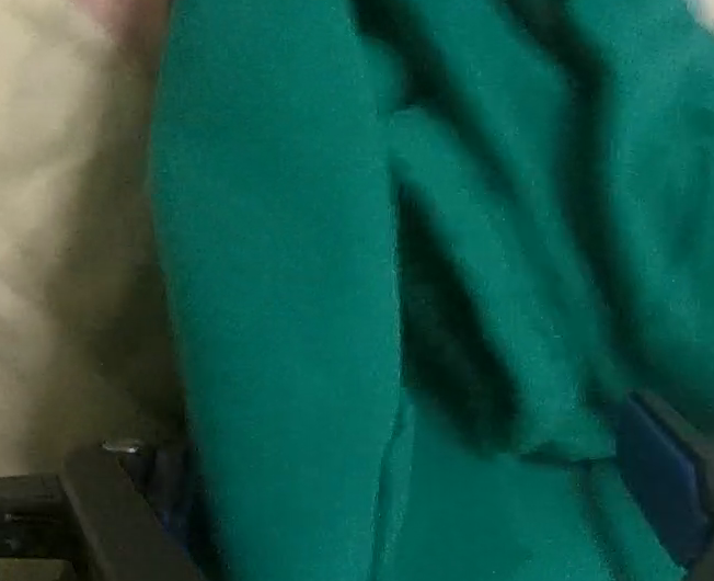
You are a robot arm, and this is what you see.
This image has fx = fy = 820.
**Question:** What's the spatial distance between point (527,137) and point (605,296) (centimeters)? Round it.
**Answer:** 6 cm

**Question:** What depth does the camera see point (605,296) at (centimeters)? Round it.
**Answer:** 28 cm

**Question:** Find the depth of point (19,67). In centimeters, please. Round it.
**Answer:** 18 cm

